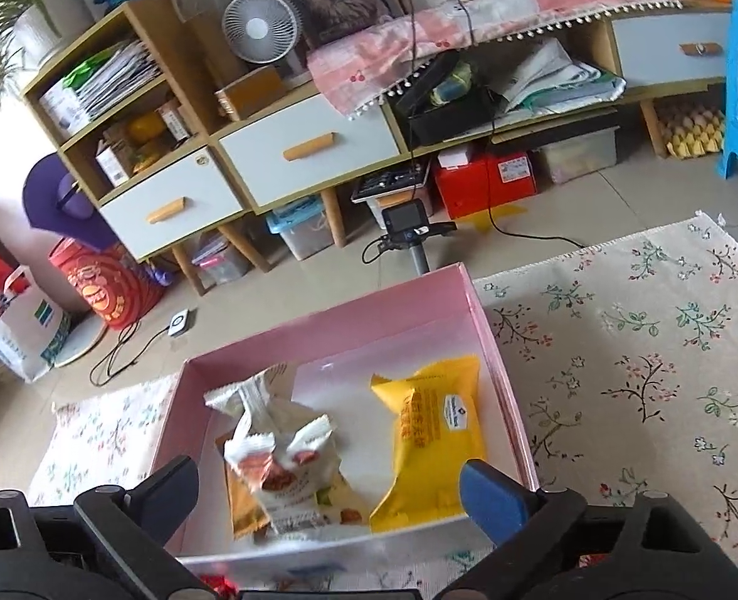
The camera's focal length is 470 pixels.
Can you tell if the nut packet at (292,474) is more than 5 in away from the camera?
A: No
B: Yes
B
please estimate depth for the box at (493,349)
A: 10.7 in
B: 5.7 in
A
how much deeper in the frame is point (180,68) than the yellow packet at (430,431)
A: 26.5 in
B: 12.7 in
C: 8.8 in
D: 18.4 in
A
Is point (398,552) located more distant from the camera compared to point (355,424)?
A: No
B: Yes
A
